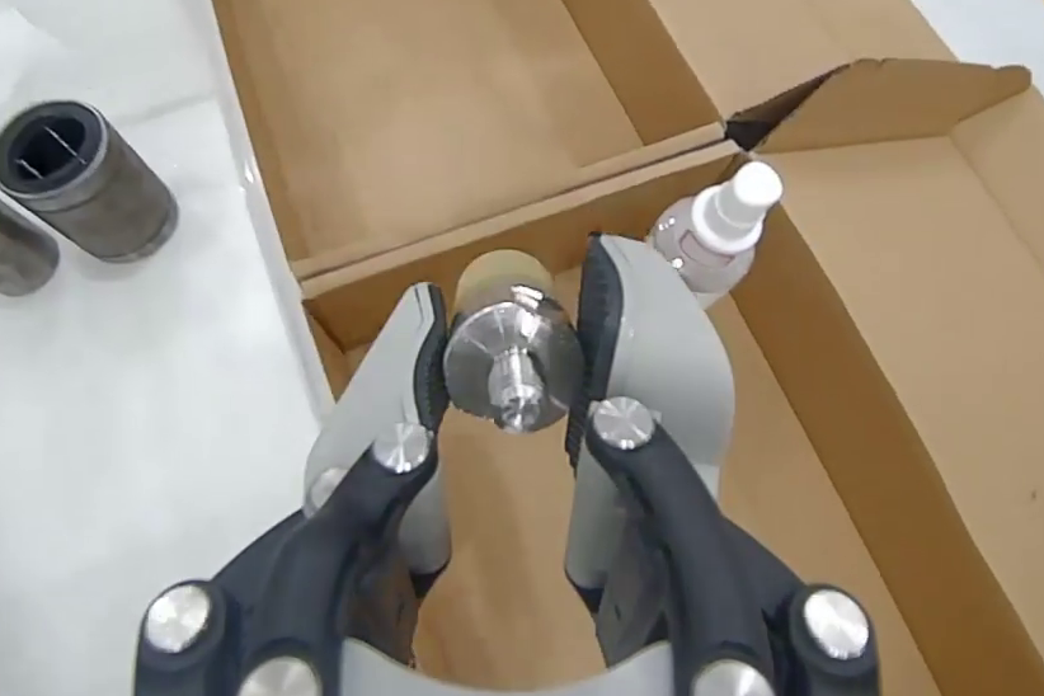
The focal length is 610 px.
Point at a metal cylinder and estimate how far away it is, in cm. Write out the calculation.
Location: (32, 156)
Endpoints: (53, 228), (119, 136)
Size in pixels = sqrt((119 - 53)**2 + (228 - 136)**2) = 113 px
Actual size ~ 5.1 cm
Depth = focal length * actual size / size in pixels = 610 * 5.1 / 113 = 27.5 cm
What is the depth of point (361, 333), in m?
0.291
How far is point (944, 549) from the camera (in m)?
0.247
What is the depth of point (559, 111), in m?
0.364
